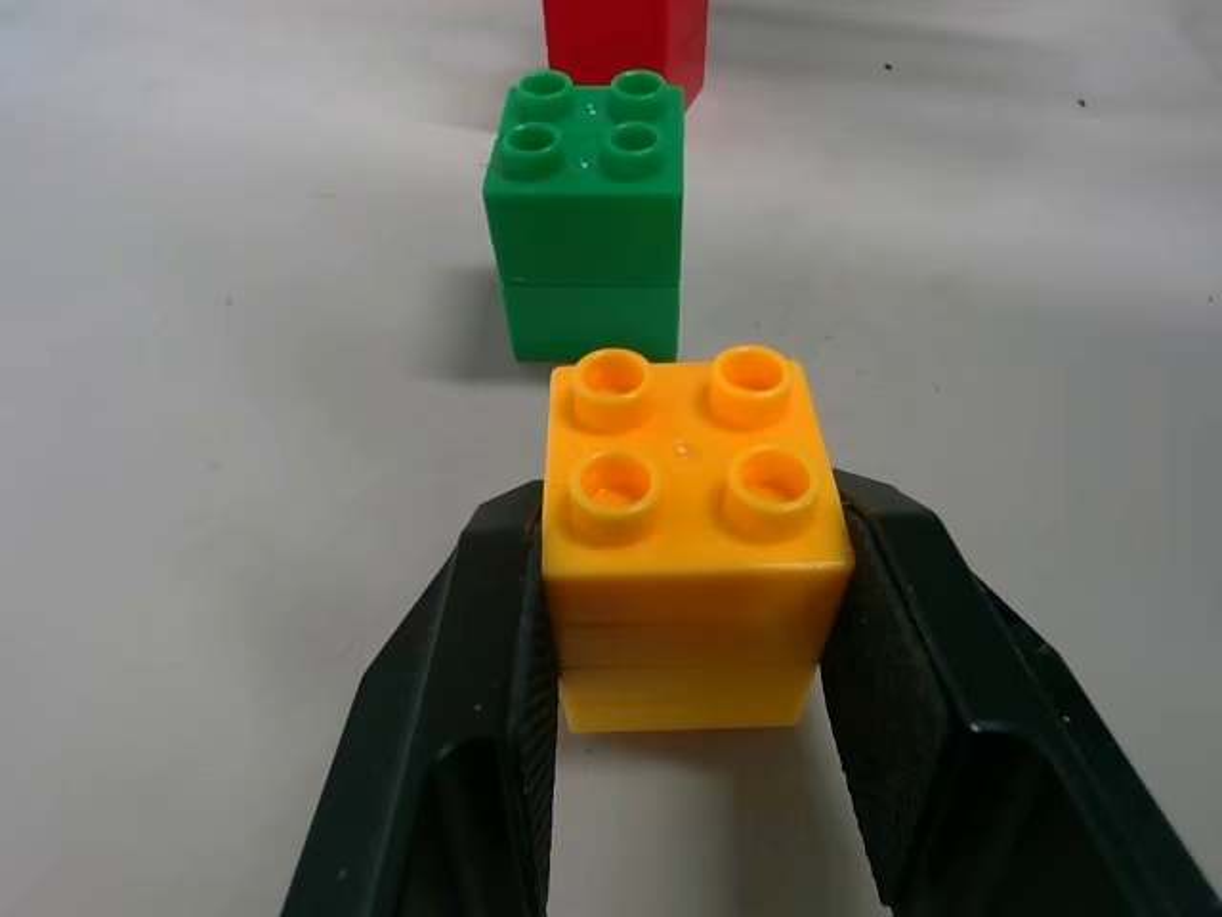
Q: Find the distance between the green cube at pixel (583, 222) and the camera. In millimeters, please.
A: 117 mm
Q: Could you tell me the width of the green cube at pixel (583, 222) (millimeters)?
A: 30 mm
Q: What distance separates the yellow-orange cube at pixel (694, 537) from the camera (millimeters)?
A: 76 mm
Q: How far is the green cube at pixel (583, 222) away from the red cube at pixel (627, 41) (millimeters)?
A: 70 mm
